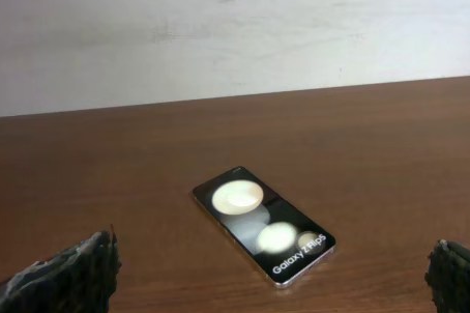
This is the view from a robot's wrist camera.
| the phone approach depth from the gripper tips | 16.9 cm |
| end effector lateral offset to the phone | Right 0.3 cm |
